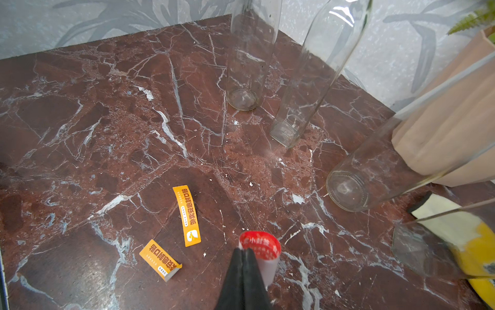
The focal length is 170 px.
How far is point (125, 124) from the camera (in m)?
0.31
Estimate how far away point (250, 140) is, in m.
0.33
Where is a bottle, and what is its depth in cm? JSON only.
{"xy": [341, 21], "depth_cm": 17.8}
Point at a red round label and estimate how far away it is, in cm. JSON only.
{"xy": [260, 241], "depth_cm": 10.7}
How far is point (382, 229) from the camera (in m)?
0.27
